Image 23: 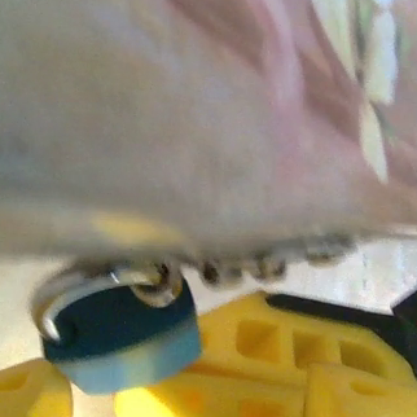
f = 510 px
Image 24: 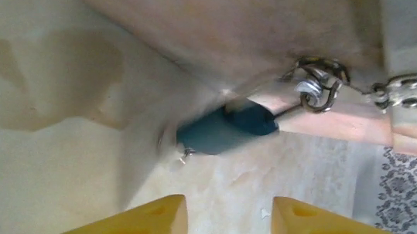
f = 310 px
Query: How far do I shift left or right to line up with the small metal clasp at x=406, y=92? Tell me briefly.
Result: For the small metal clasp at x=406, y=92: 4.1 cm right.
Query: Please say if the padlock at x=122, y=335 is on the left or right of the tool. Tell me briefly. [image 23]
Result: For the padlock at x=122, y=335, it's left.
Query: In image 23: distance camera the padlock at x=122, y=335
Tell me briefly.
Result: The depth is 8.5 cm.
